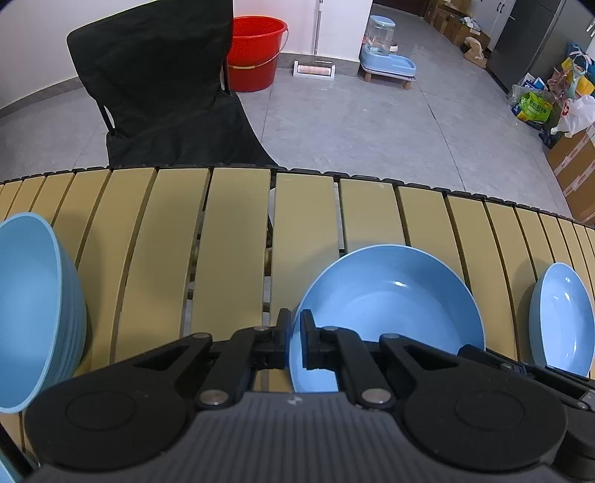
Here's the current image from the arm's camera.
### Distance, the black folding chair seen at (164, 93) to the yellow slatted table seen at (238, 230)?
About 534 mm.

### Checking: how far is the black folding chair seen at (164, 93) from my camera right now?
About 524 mm.

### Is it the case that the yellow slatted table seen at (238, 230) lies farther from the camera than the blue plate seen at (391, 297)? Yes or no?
Yes.

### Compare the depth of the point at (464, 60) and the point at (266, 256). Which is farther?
The point at (464, 60).

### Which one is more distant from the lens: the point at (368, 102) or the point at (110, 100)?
The point at (368, 102).

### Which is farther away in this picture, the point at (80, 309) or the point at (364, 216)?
The point at (364, 216).

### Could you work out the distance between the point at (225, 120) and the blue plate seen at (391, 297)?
About 598 mm.

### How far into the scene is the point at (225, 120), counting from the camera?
About 612 mm.

